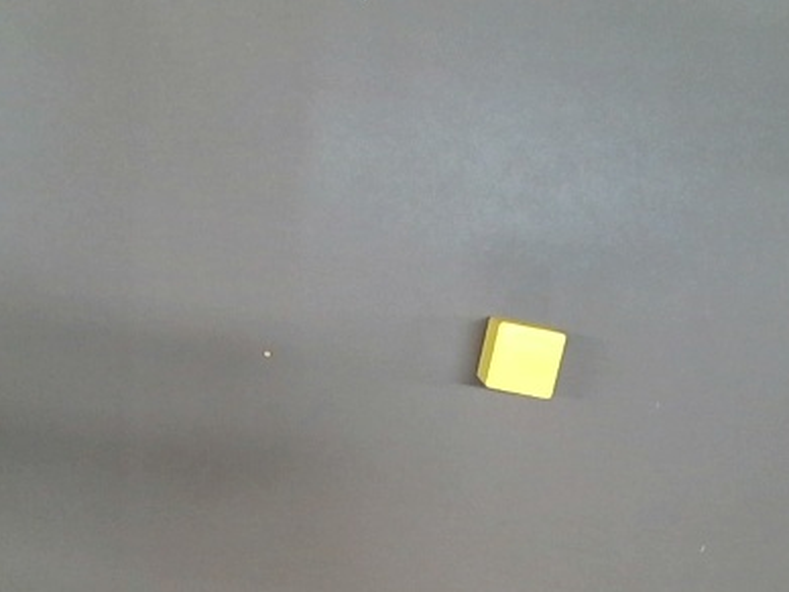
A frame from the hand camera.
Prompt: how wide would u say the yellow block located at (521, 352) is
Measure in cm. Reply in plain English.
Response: A grasp on the yellow block located at (521, 352) requires a jaw opening of about 5.6 centimeters.

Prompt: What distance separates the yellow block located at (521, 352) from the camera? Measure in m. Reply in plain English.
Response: The yellow block located at (521, 352) appears at a camera distance of 0.569 meters.

